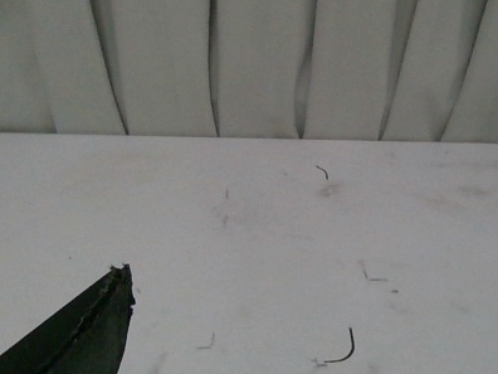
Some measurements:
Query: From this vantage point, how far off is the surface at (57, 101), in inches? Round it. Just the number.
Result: 26
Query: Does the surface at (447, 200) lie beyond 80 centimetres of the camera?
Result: No.
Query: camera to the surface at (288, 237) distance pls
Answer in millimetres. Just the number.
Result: 523
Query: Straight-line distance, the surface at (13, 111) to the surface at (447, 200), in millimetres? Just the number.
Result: 576
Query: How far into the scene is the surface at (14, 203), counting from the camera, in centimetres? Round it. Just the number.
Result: 58
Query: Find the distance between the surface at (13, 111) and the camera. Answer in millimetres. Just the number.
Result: 696
